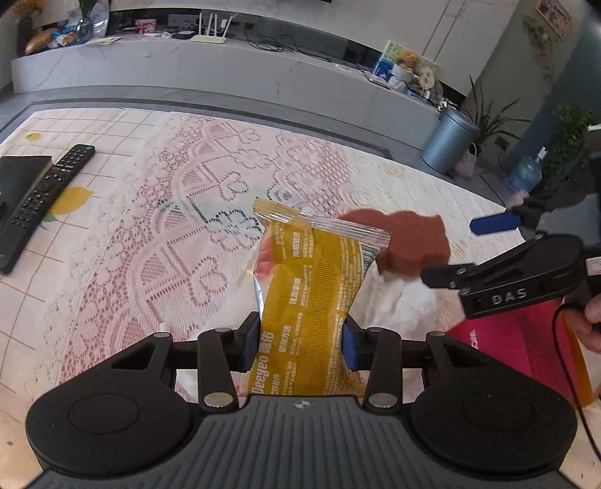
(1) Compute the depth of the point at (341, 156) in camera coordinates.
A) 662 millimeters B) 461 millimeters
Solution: B
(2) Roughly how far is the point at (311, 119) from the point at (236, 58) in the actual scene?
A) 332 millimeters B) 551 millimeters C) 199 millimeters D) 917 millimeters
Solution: B
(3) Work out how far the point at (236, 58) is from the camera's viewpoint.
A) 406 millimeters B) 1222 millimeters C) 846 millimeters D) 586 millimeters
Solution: B
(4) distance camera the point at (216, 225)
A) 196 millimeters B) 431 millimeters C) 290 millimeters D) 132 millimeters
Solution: C
